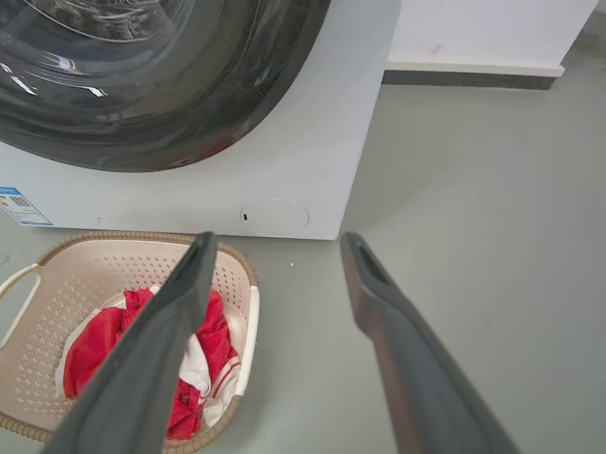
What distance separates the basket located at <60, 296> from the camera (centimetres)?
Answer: 41.6 centimeters.
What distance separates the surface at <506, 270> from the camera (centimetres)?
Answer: 58.9 centimeters.
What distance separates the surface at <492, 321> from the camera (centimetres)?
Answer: 53.0 centimeters.
